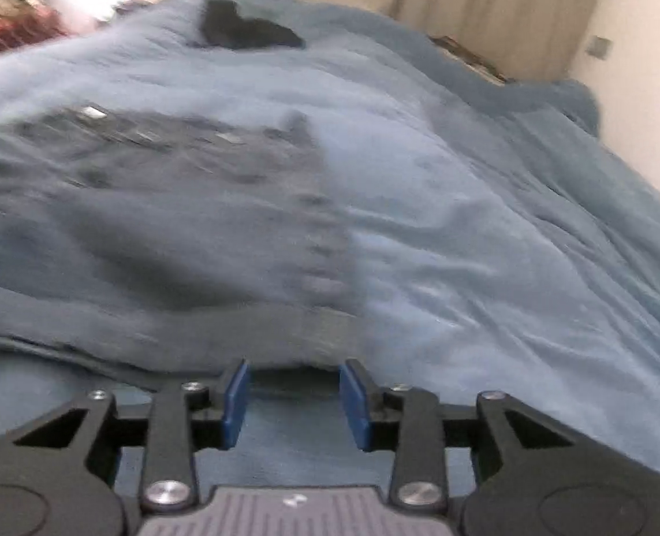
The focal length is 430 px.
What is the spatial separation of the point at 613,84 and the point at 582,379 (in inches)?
53.99

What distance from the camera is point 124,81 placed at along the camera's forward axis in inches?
23.67

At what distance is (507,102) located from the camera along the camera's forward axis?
1333 millimetres

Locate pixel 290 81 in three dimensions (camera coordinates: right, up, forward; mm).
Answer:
(-66, 324, 696)

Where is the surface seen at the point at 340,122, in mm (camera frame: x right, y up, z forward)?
(15, 181, 516)

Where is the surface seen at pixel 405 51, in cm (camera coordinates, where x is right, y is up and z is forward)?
(27.2, 74.5, 133.5)

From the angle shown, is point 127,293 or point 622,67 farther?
point 622,67

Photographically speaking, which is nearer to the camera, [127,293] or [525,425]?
[525,425]

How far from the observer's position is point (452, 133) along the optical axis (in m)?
0.929

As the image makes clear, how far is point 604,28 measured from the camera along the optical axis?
1253mm

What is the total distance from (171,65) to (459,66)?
3.519 feet

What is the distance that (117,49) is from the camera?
74.3 centimetres

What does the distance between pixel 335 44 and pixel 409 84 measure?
334mm

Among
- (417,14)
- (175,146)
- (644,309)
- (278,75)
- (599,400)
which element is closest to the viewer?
(599,400)

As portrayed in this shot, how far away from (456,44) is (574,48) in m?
0.546

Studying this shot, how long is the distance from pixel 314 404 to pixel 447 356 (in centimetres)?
10.0

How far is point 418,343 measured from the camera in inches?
9.69

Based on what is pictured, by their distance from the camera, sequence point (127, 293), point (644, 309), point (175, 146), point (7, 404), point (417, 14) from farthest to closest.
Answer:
point (417, 14) → point (644, 309) → point (175, 146) → point (127, 293) → point (7, 404)

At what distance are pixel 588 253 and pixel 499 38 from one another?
4.472 ft

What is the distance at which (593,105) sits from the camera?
118.7 centimetres

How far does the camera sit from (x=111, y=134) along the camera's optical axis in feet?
1.198

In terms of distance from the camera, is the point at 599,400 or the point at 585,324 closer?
the point at 599,400

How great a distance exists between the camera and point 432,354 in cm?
24.7
